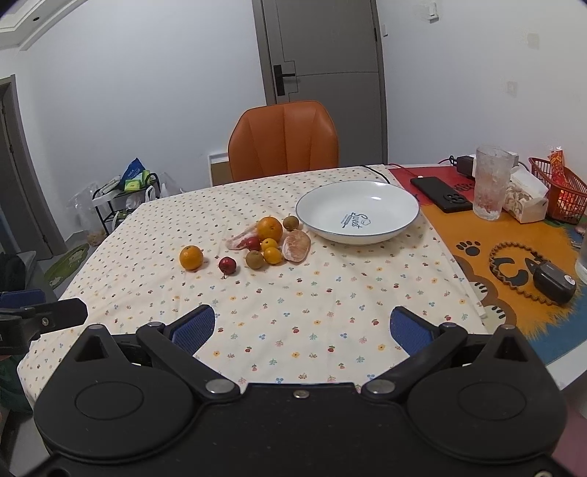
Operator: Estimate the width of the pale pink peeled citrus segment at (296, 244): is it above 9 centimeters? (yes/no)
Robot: no
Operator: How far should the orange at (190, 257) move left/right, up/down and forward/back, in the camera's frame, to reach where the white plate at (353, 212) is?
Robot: right: 26.9 centimeters, then up: 7.7 centimeters, then forward: 9.3 centimeters
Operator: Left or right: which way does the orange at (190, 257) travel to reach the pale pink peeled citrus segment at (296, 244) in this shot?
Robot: right
